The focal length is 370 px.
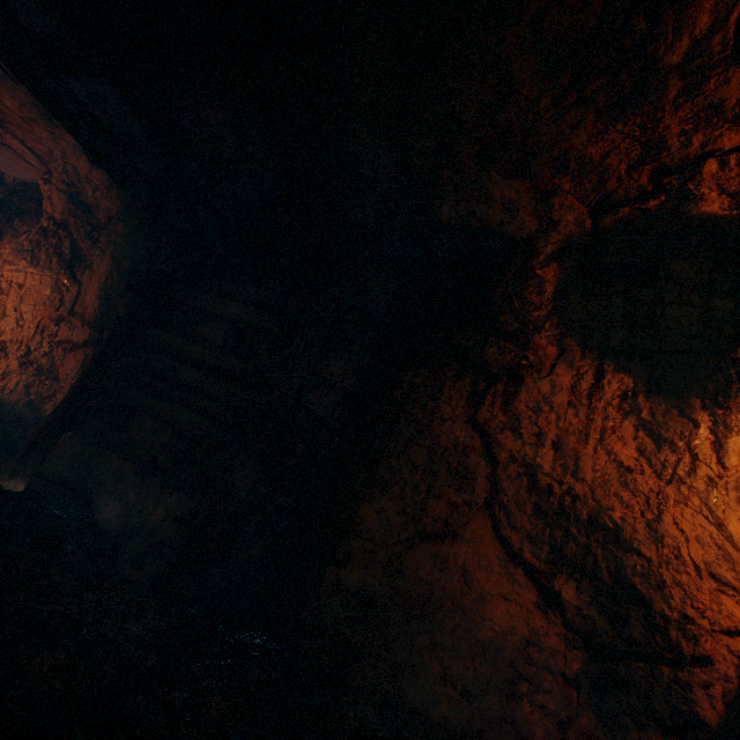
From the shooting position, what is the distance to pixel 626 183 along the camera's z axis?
3.01 metres

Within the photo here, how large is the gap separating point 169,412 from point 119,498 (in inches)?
50.0

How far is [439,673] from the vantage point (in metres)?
3.15

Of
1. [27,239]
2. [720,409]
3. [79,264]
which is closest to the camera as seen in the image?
[720,409]

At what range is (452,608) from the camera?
337cm

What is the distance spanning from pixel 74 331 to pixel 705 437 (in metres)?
8.12

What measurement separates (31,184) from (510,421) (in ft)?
33.7

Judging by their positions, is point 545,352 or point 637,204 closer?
point 637,204

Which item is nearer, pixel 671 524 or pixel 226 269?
pixel 671 524

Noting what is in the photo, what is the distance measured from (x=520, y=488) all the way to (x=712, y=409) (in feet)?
6.00

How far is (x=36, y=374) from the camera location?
573 cm

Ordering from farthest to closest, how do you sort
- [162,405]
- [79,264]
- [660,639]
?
[79,264], [162,405], [660,639]

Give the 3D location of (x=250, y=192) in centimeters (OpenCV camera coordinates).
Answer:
(-162, -241, 502)

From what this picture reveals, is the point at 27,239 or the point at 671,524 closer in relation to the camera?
the point at 671,524

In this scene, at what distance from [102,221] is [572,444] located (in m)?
7.91

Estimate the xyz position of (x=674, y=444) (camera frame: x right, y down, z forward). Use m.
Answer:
(2.81, 0.69, 3.41)

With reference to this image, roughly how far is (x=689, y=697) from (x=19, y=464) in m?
6.77

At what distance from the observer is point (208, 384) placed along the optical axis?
4.44m

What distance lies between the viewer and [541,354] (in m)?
3.98

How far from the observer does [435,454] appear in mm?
3873

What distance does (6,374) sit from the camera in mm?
5738

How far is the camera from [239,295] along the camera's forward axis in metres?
4.90

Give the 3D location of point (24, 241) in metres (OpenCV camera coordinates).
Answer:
(-6.09, -2.28, 6.53)
